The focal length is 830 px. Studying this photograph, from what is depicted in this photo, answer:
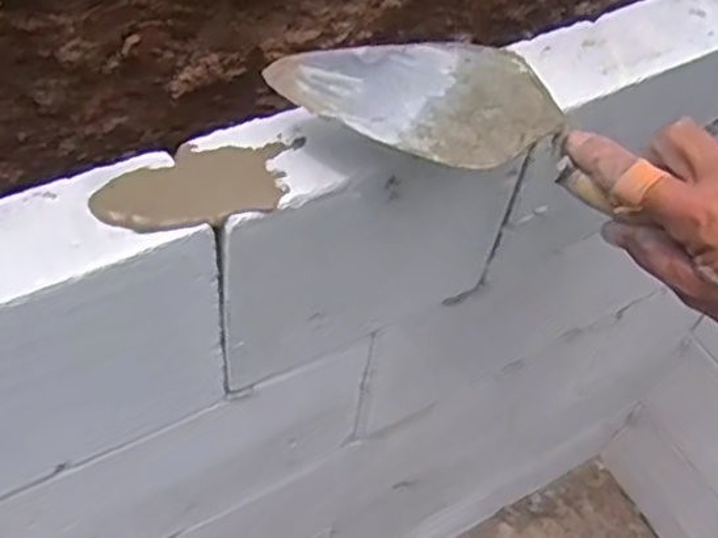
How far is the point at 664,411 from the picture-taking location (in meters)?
1.262

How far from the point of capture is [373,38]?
22.86 inches

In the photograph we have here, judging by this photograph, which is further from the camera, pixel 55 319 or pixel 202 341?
pixel 202 341

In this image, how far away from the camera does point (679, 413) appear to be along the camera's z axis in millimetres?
1238

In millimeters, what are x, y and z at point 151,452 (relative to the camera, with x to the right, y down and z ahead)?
(-162, 143, 643)

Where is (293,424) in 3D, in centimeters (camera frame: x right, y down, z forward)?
(-5.8, 13.7, 73.0)

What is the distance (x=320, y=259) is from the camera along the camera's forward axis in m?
0.557

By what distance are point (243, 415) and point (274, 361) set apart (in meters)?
0.071

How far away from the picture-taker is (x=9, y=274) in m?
0.442

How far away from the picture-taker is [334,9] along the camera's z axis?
54.8 cm

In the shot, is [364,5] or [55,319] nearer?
[55,319]

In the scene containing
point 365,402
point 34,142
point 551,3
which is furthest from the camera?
point 365,402

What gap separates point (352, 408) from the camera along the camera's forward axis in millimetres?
766

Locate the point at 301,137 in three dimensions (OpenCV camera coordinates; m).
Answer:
(-0.037, -0.084, 0.526)

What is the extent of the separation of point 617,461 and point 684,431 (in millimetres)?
212

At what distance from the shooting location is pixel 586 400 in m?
1.246

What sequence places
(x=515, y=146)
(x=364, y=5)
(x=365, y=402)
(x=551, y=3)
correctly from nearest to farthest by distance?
(x=515, y=146) → (x=364, y=5) → (x=551, y=3) → (x=365, y=402)

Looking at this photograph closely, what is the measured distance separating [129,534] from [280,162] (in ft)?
1.242

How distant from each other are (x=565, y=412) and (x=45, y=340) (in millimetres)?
936

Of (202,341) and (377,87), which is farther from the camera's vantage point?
(202,341)

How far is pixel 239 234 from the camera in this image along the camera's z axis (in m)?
0.495

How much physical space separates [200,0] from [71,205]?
0.145m

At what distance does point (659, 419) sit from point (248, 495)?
76.3cm
